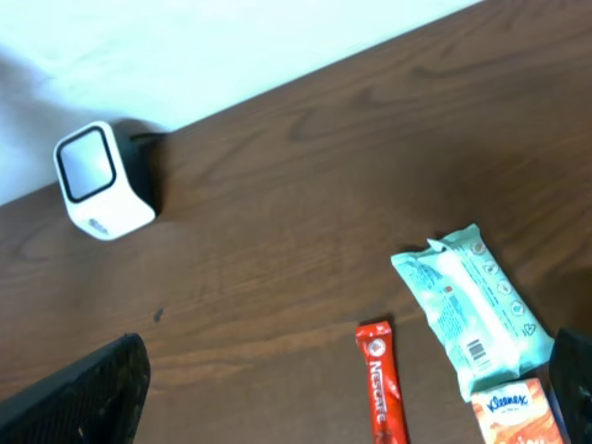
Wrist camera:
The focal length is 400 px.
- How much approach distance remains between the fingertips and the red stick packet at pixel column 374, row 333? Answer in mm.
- 218 mm
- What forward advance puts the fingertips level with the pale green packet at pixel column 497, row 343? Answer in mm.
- 178 mm
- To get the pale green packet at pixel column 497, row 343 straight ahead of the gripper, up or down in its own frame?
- down
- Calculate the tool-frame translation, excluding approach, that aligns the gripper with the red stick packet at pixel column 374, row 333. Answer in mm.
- 28 mm to the right; 174 mm down
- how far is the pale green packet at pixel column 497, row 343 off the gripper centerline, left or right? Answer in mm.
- 124 mm to the right
